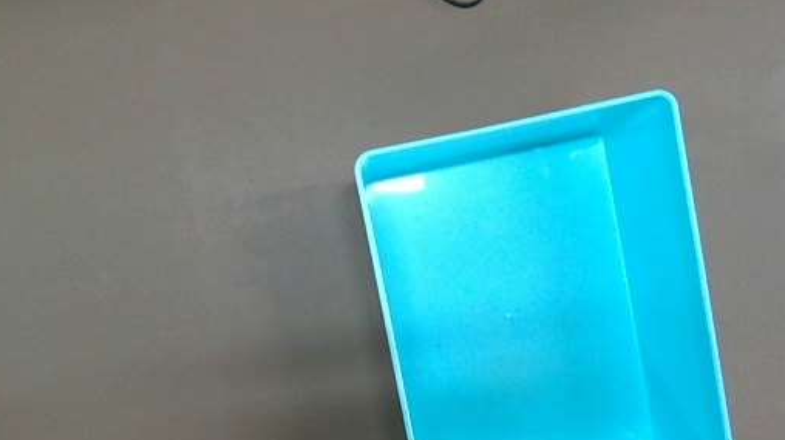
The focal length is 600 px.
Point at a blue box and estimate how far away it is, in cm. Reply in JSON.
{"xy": [536, 250], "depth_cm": 54.2}
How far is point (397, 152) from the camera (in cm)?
44.3
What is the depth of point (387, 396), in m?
0.558
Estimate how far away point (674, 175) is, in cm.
44.3
